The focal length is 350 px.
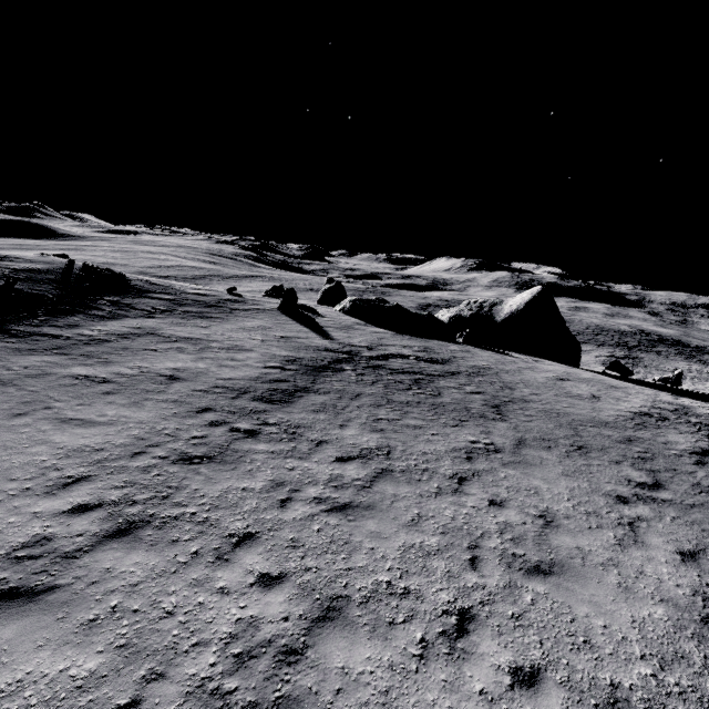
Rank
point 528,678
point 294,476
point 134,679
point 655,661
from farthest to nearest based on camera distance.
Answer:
1. point 294,476
2. point 655,661
3. point 528,678
4. point 134,679

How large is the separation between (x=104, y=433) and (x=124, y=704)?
7029 millimetres

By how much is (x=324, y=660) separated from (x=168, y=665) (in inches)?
80.8

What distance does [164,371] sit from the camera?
14148 mm

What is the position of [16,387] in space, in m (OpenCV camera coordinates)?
(-10.90, 1.05, 11.41)

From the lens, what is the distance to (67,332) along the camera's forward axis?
54.7ft

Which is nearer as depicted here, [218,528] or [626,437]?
[218,528]

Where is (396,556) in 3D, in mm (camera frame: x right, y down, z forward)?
(810, 3943, 6914)

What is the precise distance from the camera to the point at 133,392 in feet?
39.8

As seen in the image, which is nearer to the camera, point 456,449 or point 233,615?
point 233,615

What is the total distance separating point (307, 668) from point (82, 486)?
607cm

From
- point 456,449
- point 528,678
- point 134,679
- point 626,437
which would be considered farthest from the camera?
point 626,437

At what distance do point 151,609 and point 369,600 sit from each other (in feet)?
11.1

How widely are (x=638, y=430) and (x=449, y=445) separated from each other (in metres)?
9.40

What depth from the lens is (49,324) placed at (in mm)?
17172

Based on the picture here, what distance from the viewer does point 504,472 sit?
34.1ft

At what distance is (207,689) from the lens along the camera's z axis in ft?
14.7

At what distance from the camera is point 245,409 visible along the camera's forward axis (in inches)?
475

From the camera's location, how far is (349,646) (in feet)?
17.1

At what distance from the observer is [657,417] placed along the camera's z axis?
664 inches

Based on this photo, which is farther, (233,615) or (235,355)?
(235,355)

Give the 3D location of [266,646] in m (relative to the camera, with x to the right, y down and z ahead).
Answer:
(-1.26, 4.17, 5.06)

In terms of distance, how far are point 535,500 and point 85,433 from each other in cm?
1208
